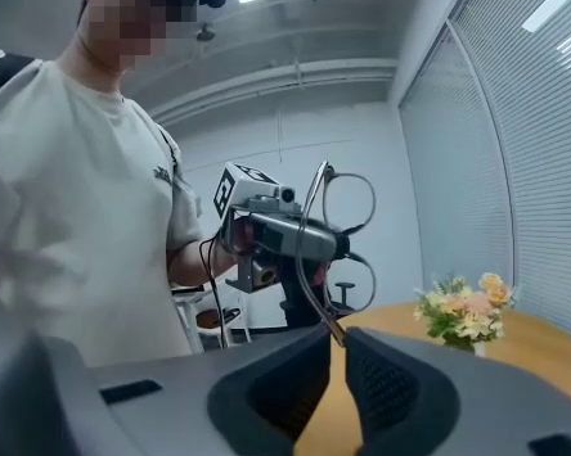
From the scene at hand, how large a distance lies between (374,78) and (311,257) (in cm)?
233.3

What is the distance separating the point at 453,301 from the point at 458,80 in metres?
1.295

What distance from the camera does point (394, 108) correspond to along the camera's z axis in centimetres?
168.8

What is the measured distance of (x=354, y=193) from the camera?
1929mm

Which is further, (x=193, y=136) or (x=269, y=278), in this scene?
(x=193, y=136)

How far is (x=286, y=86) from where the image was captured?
1832 mm

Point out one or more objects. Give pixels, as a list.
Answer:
- glasses (349, 204)

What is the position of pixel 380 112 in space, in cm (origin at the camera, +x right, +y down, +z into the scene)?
(102.3, -136.1, 186.7)

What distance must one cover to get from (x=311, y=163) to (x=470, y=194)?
5.255ft

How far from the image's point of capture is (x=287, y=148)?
2202 mm

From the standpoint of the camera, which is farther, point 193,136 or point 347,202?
point 193,136

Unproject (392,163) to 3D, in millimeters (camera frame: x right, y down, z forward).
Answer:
(1106, -700, 1786)

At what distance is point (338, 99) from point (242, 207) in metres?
2.457

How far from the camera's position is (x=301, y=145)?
2151 millimetres

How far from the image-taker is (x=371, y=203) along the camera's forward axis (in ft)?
6.097

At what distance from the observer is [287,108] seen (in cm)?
222.6

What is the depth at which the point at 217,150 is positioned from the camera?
2480mm

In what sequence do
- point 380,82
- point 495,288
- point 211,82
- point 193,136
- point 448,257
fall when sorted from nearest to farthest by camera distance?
point 495,288 → point 448,257 → point 380,82 → point 211,82 → point 193,136
